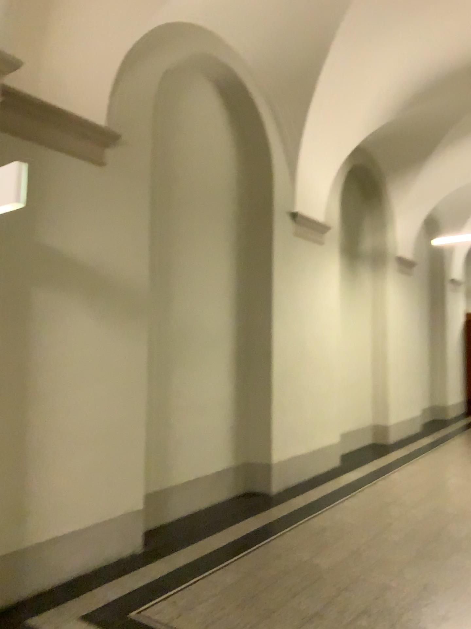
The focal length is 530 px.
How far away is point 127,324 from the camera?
3943mm

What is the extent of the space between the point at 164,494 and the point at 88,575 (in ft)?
3.78

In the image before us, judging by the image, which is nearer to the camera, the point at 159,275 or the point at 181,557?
the point at 181,557

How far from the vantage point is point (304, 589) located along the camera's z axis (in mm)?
3314

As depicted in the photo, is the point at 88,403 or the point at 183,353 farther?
the point at 183,353

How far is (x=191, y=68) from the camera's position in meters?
4.94

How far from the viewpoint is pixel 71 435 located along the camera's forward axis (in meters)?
3.49

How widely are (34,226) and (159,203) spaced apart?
5.11 feet

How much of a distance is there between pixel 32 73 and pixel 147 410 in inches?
103

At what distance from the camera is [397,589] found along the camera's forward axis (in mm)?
3342

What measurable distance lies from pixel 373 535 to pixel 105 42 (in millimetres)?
4260

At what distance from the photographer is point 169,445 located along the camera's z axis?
4648 mm

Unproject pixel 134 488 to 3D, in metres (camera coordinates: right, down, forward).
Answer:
(-0.75, 1.31, 3.93)

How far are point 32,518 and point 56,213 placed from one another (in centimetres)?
192

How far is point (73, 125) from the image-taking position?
3535 mm

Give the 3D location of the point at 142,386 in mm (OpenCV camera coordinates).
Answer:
(-723, 560, 4059)

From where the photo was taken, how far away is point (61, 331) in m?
3.45

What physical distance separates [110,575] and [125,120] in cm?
319

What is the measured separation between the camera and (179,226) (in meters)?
4.81

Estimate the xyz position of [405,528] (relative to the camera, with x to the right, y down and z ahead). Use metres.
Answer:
(1.41, 1.80, 4.43)

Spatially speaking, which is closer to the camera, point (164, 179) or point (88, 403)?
point (88, 403)
